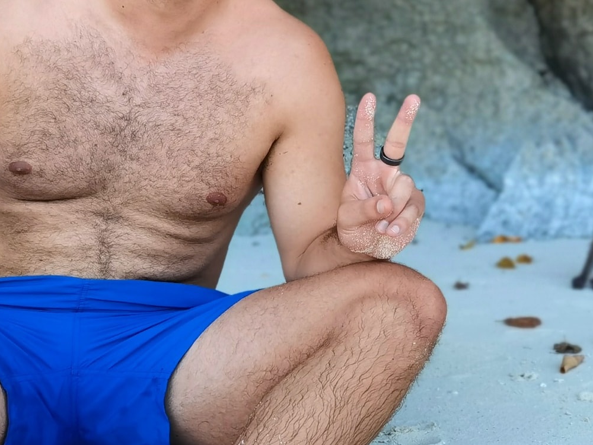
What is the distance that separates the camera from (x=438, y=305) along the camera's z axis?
86.3 inches

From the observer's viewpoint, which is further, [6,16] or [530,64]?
[530,64]

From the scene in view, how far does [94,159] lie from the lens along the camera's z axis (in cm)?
244

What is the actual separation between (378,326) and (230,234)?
67 centimetres

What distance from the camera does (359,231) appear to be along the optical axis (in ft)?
7.46

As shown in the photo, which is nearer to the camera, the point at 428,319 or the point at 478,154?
the point at 428,319

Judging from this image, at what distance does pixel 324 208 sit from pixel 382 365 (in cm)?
45

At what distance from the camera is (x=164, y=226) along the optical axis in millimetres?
2514

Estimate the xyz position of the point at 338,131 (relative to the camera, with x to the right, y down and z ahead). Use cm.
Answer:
(8, -17, 255)

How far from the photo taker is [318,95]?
8.30ft

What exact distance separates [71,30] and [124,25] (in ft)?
0.30

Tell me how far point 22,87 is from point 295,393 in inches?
29.6

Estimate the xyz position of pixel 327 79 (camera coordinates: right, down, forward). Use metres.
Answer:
(0.06, -0.27, 2.56)

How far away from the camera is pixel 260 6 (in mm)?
2577

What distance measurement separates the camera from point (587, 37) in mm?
6738

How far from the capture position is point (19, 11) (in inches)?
95.5

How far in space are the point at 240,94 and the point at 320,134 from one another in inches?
6.5

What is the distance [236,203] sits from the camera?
2.54 meters

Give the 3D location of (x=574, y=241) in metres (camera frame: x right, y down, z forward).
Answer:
(1.24, 0.09, 6.03)

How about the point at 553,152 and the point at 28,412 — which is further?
the point at 553,152

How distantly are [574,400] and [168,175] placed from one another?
1.00 meters
